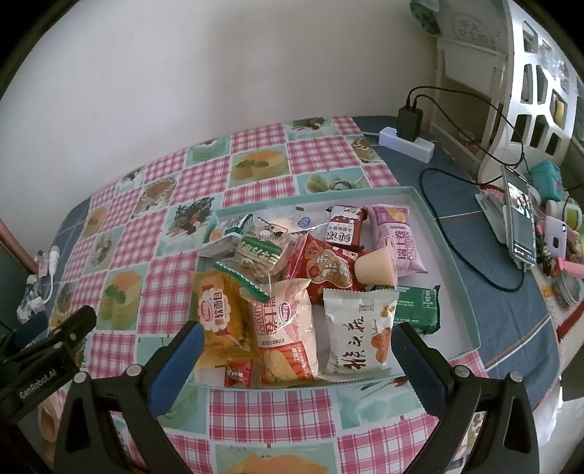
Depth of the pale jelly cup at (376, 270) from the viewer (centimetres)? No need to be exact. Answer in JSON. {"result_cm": 19}
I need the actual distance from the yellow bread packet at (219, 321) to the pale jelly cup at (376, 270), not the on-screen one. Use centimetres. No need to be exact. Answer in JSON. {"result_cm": 15}
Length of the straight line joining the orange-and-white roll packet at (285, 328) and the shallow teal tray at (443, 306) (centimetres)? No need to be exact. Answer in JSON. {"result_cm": 17}
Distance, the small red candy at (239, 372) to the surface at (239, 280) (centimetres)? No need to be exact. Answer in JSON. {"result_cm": 9}
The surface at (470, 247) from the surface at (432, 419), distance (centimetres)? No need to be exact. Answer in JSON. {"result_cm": 23}
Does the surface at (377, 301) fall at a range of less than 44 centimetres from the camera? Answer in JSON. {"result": true}
